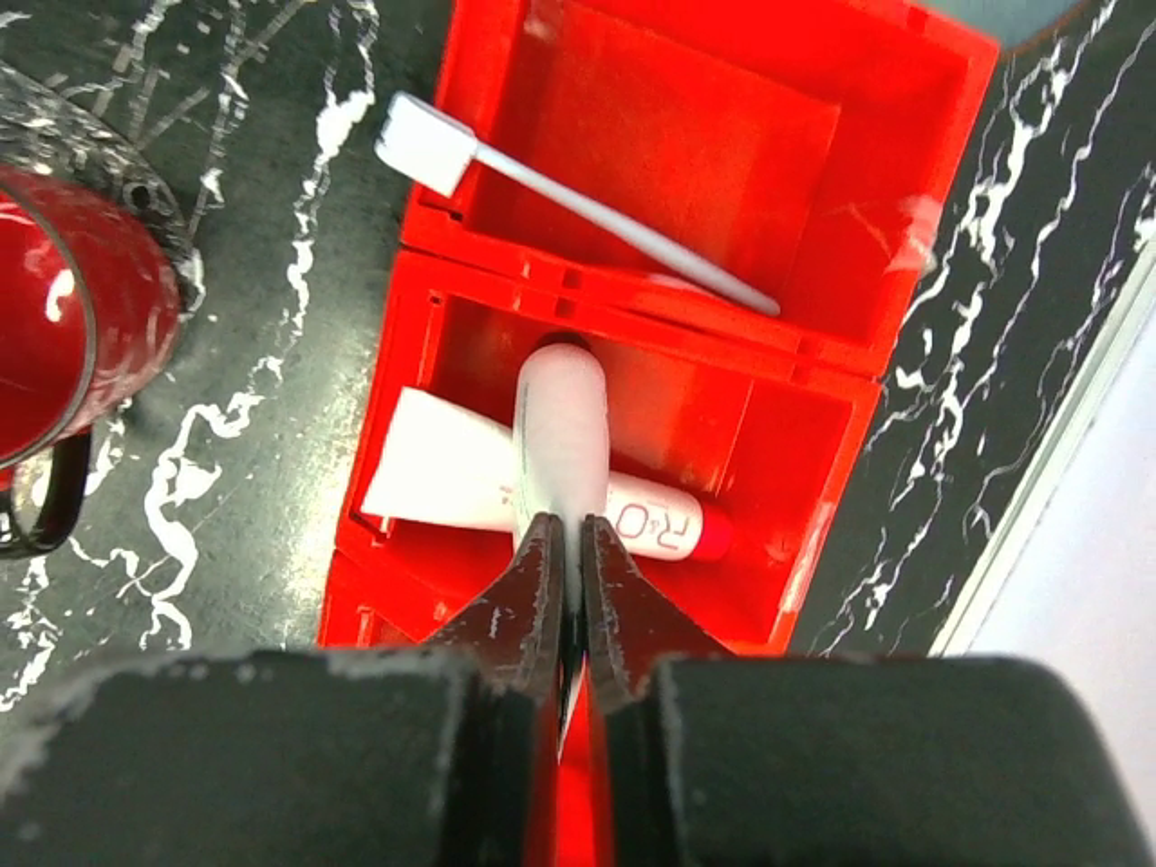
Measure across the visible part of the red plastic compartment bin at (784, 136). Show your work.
Real span ≈ 18.1 cm
Edge pixels: (443, 67), (939, 203)
Span in pixels = √((939 - 443)² + (203 - 67)²) = 514 px
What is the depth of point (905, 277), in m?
0.253
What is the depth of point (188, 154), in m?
0.262
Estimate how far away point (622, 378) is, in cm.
32.1
